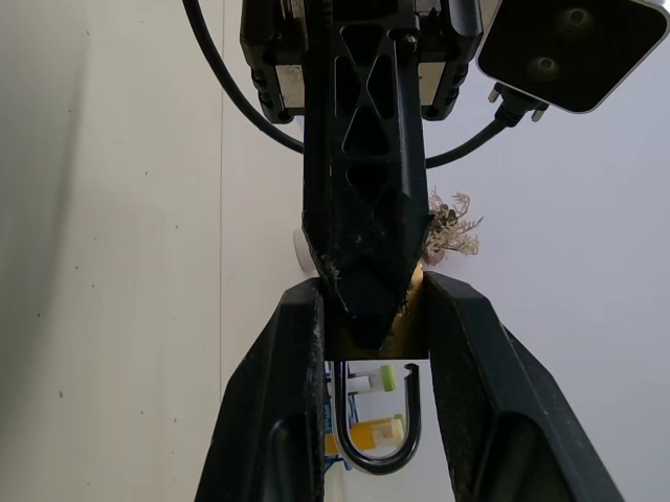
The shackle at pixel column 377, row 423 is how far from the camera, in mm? I'd say 576 mm.
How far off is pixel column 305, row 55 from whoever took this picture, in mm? Roughly 100 mm.
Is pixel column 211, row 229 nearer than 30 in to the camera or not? Yep.
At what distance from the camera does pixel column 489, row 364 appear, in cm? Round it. Somewhere near 6 cm.
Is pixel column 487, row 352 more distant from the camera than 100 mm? Nope.
